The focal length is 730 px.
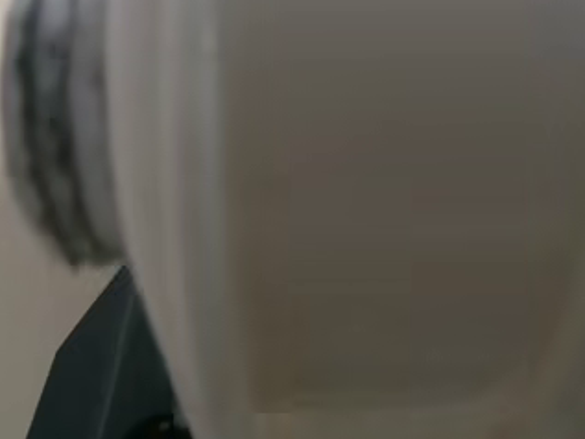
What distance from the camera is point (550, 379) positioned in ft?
0.205

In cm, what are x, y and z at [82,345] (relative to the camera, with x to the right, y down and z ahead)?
(-2.0, 1.2, 7.1)

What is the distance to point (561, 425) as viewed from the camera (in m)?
0.064

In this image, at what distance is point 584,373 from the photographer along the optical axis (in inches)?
2.46

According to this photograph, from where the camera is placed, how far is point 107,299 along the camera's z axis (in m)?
0.075

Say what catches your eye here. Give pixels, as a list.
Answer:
- flat white plastic box (477, 130)

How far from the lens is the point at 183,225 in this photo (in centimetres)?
6.0

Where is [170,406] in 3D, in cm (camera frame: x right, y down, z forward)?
(-1.0, 1.6, 6.4)

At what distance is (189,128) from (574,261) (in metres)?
0.033

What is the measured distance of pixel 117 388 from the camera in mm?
64

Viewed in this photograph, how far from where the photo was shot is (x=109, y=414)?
6.2 cm

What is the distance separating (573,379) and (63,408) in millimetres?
43

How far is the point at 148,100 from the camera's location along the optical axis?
6.0 cm
